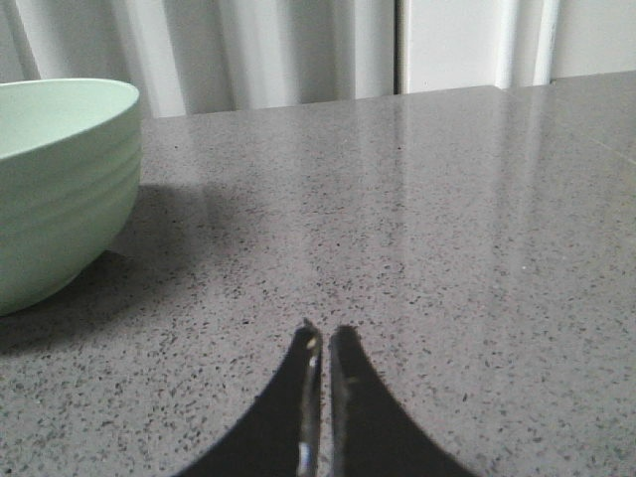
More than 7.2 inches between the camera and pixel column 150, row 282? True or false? true
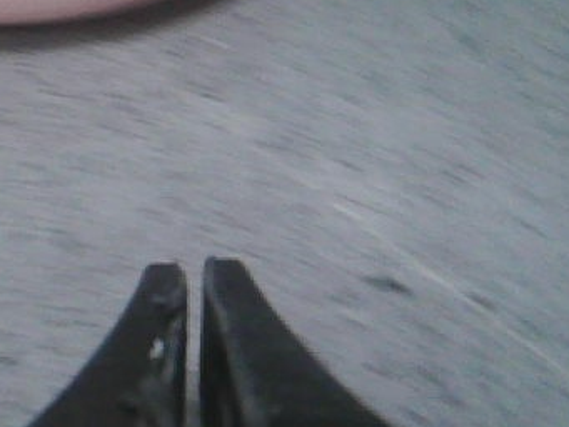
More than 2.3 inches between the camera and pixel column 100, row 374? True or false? true
